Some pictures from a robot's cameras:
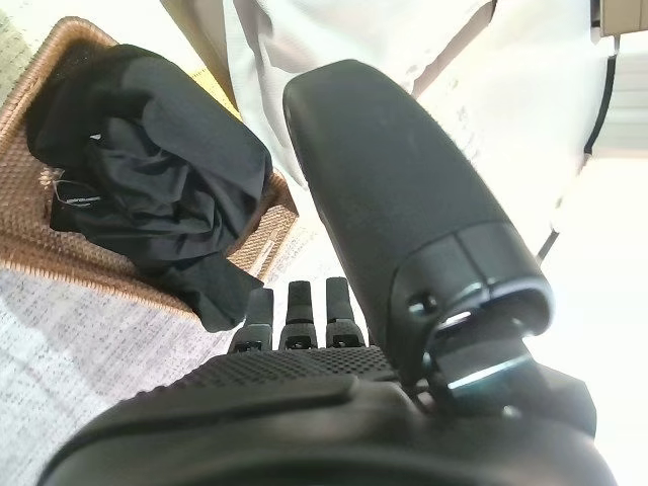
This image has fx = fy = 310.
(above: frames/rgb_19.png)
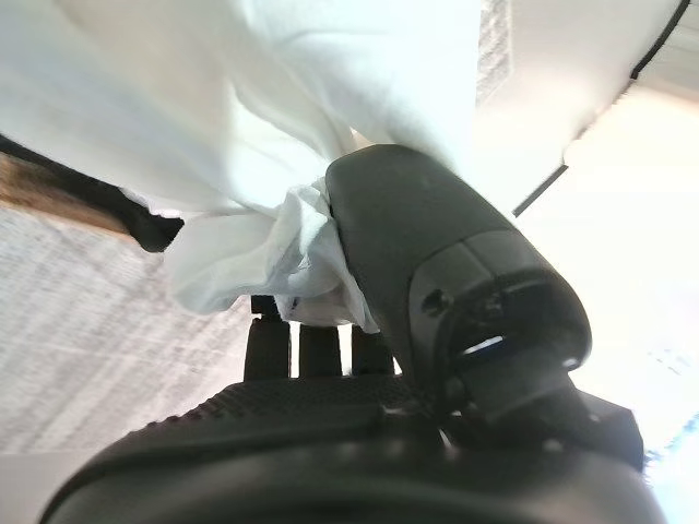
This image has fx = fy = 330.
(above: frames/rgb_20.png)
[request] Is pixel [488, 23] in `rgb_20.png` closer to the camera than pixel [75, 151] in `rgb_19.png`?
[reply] Nope.
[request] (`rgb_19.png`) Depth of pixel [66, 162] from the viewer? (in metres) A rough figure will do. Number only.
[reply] 0.44
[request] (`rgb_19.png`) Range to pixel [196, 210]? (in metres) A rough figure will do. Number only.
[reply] 0.51
